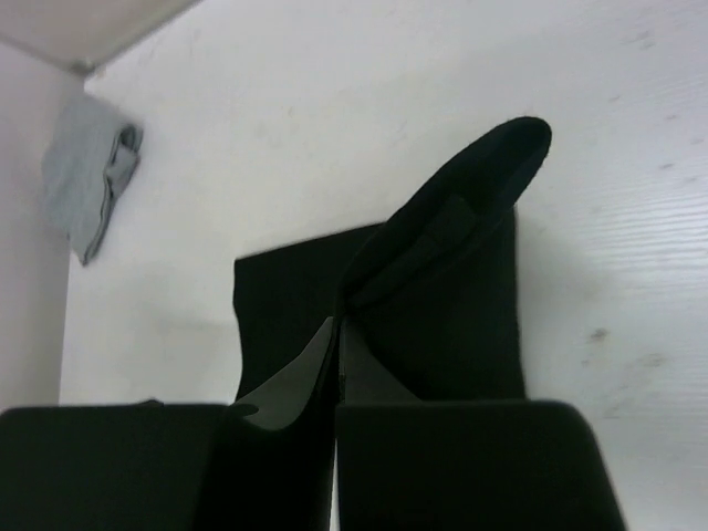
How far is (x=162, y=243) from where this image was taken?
0.53m

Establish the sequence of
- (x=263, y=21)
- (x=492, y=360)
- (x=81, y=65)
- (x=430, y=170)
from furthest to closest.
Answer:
(x=81, y=65) → (x=263, y=21) → (x=430, y=170) → (x=492, y=360)

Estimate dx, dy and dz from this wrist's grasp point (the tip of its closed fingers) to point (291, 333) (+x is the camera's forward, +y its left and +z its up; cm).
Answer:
(24.8, 5.4, -3.9)

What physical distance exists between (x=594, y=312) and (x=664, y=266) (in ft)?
0.15

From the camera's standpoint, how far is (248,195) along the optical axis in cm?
45.6

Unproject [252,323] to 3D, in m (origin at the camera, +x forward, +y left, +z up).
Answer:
(0.427, 0.101, -0.053)

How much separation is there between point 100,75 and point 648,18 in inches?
28.84

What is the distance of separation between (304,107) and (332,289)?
184 mm

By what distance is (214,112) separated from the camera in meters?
0.50

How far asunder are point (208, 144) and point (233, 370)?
0.853ft

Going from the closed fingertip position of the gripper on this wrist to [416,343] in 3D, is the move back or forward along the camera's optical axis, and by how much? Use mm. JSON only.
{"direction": "forward", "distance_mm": 171}

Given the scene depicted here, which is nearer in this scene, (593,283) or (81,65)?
(593,283)

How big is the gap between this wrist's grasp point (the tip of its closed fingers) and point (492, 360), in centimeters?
17.9

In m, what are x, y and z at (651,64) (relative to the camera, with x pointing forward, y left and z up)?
(0.267, -0.183, 0.127)

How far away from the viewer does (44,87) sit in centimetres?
73.2

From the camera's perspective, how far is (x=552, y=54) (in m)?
0.30

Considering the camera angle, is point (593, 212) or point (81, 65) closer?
point (593, 212)

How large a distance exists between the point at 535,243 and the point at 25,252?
75.6cm

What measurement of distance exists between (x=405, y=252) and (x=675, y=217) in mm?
209

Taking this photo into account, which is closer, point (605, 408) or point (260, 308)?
point (605, 408)

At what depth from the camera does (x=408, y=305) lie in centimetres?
32.7

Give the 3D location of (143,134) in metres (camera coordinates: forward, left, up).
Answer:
(0.586, 0.289, 0.183)

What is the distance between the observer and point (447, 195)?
0.13 m

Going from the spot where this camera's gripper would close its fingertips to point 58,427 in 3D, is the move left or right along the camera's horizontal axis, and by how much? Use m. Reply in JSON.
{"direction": "left", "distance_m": 0.018}

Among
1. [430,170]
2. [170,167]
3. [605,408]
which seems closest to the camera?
[605,408]

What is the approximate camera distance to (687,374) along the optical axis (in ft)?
0.79

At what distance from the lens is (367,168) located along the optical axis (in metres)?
0.38
